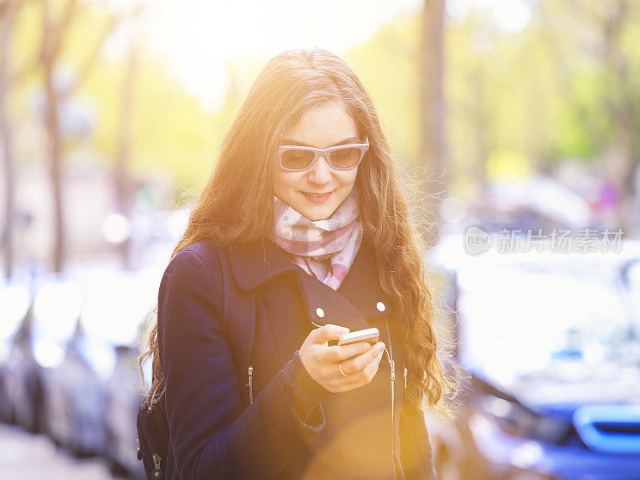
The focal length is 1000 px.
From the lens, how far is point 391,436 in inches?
89.0

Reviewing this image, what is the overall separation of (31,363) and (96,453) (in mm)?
1715

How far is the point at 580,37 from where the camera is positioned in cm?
2300

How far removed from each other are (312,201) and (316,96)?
23 cm

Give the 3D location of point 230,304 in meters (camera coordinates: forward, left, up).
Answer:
(2.13, 0.19, -0.14)

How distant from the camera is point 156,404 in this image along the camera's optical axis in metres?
2.28

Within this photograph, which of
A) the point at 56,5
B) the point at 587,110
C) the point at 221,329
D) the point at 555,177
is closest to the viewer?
the point at 221,329

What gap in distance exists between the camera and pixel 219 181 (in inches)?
90.7

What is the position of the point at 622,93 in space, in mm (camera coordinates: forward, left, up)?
(24229, -7275, 3529)

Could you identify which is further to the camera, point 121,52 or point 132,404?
point 121,52

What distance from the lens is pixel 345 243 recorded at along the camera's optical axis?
231 cm

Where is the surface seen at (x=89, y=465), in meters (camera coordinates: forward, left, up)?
(8.62, 1.98, -1.94)

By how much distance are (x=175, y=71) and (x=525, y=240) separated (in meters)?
22.6

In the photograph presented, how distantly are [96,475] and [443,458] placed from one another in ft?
12.1

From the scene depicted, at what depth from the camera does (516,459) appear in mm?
5195

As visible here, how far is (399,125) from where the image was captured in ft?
8.98

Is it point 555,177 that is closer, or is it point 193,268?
point 193,268

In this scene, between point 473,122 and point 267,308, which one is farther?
point 473,122

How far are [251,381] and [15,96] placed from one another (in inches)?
930

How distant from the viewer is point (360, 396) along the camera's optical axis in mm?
2235

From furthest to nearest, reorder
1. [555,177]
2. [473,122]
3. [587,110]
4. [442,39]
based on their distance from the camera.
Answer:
[555,177] → [473,122] → [587,110] → [442,39]

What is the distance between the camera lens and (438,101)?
8.73m

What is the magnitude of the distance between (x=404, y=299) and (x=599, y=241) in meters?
4.51
